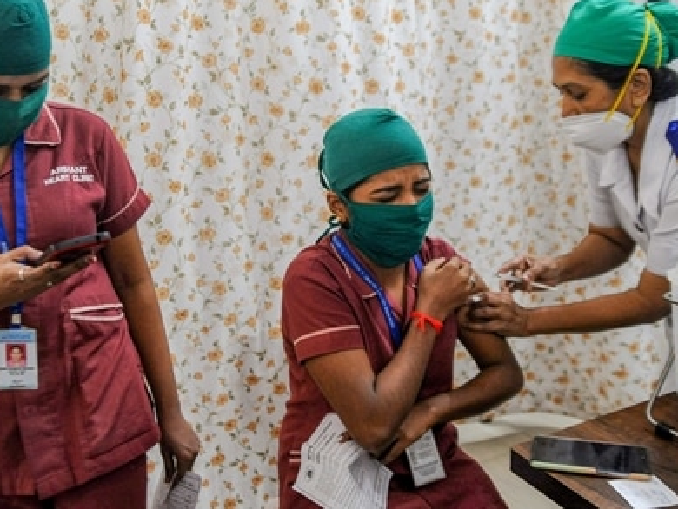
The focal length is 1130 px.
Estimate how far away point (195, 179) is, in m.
2.474
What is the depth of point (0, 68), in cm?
157.3
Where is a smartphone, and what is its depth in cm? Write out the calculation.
Pixel: (591, 457)
Endpoints: (532, 450), (651, 466)
Size in the image = sqrt((651 - 532)^2 + (466 - 450)^2) = 120 px
Actual size ≈ 17.5 cm
Depth = focal length * actual size / size in the image = 1130 * 17.5 / 120 = 164.8 cm
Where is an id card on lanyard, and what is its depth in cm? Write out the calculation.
Pixel: (16, 329)
Endpoints: (16, 139), (19, 388)
Size in the image = sqrt((19 - 16)^2 + (388 - 139)^2) = 249 px
Actual size ≈ 35.3 cm
Depth = focal length * actual size / size in the image = 1130 * 35.3 / 249 = 160.2 cm
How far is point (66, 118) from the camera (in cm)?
172.2
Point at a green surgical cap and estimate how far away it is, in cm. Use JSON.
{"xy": [623, 32], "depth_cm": 200.2}
